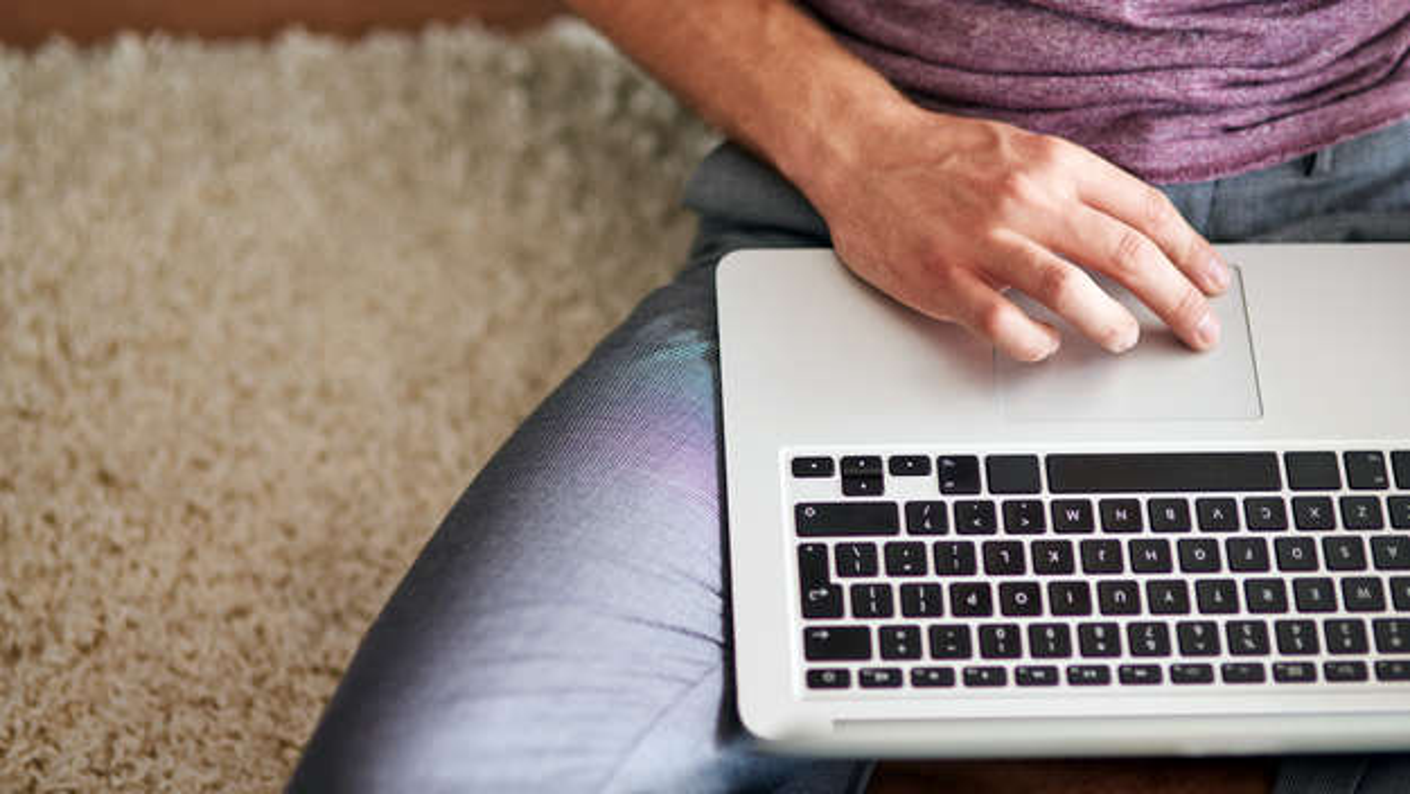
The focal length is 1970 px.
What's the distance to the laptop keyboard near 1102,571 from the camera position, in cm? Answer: 77.1
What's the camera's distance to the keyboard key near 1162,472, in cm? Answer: 78.6
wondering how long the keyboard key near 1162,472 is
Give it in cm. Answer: 9.2
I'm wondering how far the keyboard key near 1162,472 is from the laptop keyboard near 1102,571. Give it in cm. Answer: 4.9
